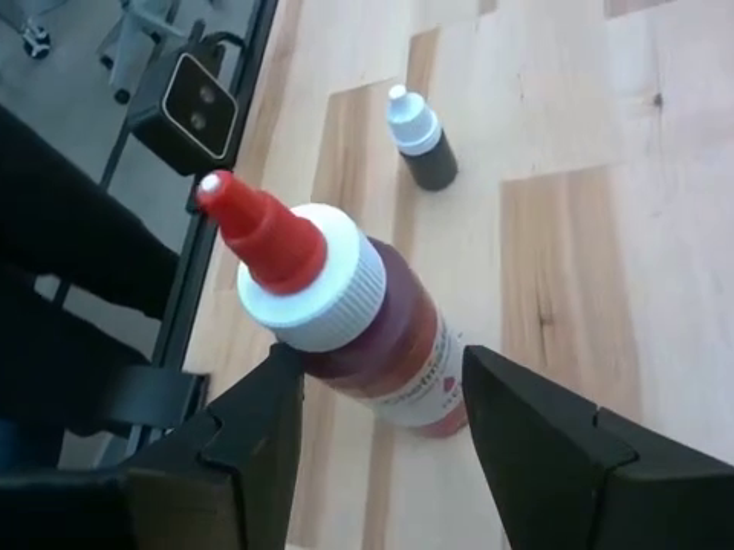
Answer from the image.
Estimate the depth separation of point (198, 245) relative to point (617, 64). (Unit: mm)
52 mm.
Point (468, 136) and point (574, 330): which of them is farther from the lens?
Point (468, 136).
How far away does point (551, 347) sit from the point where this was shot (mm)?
164 mm.
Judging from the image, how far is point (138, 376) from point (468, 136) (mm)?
180 mm.
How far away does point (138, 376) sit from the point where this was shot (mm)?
217 mm.
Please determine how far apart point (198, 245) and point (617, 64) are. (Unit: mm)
205 mm.
